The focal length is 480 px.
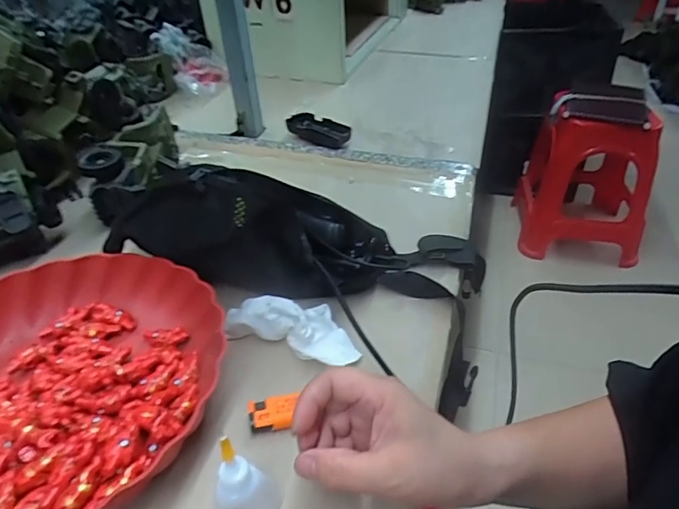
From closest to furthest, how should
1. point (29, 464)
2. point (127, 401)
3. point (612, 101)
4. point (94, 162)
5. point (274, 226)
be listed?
point (29, 464), point (127, 401), point (274, 226), point (94, 162), point (612, 101)

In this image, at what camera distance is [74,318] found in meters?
0.436

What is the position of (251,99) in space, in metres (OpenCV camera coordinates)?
(-0.141, -0.253, 0.794)

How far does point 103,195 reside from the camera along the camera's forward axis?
541mm

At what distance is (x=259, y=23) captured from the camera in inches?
41.35

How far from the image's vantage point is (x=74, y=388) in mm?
371

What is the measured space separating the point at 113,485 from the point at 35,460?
0.057m

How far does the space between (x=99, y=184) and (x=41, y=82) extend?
178 mm

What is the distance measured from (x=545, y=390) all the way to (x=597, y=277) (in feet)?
1.786

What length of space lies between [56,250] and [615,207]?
77.90 inches

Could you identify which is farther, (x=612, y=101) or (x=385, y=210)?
(x=612, y=101)

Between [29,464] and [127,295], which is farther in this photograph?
[127,295]

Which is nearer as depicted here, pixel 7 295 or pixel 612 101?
pixel 7 295

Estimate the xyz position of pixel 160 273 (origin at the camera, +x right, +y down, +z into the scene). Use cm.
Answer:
(-15.6, 1.7, 43.4)

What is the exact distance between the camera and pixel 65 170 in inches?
24.35

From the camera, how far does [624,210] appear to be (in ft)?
5.527

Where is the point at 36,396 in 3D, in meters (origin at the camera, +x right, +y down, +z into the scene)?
(-0.224, 0.106, 0.373)

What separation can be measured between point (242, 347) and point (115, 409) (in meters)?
0.105

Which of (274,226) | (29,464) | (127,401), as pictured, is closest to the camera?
(29,464)

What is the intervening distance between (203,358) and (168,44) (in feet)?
2.725

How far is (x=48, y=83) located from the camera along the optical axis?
0.608m

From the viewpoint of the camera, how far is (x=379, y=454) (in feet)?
0.872

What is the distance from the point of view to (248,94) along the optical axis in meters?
0.795
